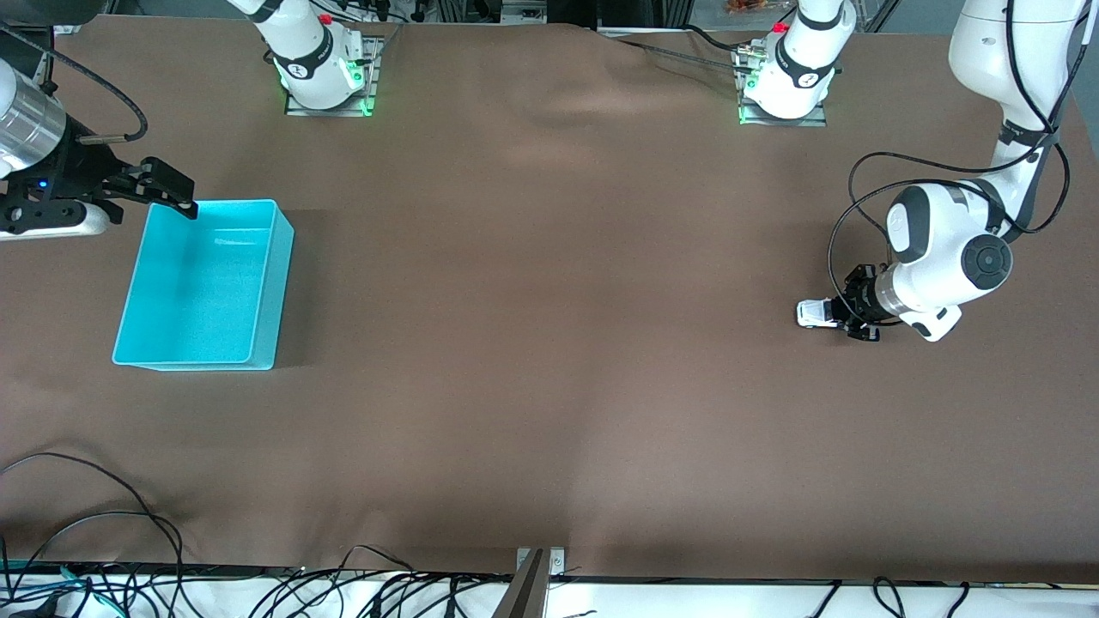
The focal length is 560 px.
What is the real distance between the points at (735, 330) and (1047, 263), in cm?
67.1
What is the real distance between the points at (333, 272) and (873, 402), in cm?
107.2
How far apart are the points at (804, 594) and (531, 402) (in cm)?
56.8
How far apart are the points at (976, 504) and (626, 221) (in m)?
0.816
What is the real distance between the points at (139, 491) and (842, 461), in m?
1.261
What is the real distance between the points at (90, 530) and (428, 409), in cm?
61.0
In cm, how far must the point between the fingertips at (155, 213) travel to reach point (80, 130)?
15.9
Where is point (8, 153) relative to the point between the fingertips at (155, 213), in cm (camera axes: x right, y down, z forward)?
1.6, -1.7, -20.3
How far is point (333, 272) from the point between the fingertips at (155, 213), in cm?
45.0
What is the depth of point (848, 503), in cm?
99.2
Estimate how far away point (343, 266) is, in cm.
113.1
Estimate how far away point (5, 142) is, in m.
0.472
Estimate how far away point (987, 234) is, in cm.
70.7
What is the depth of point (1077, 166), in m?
1.221
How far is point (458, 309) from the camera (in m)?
1.104
